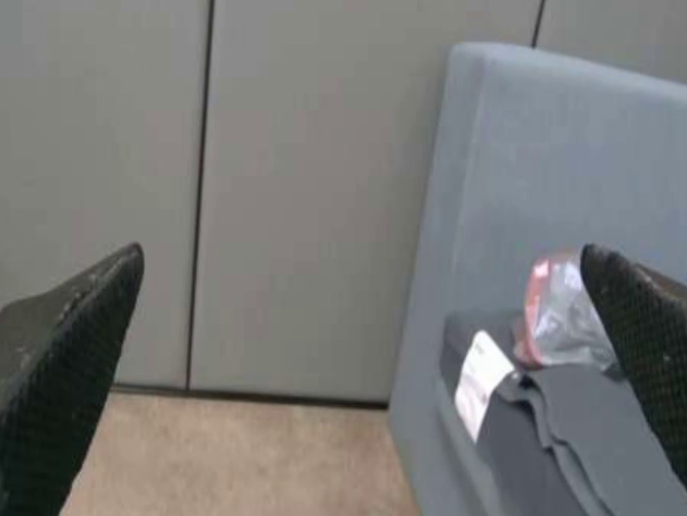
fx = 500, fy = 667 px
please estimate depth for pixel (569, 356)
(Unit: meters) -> 0.663
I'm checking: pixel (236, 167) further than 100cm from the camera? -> no
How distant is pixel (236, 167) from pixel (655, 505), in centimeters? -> 66.4
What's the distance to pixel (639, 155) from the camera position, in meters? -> 0.856
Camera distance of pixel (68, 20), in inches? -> 28.5
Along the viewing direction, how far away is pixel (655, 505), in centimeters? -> 49.0
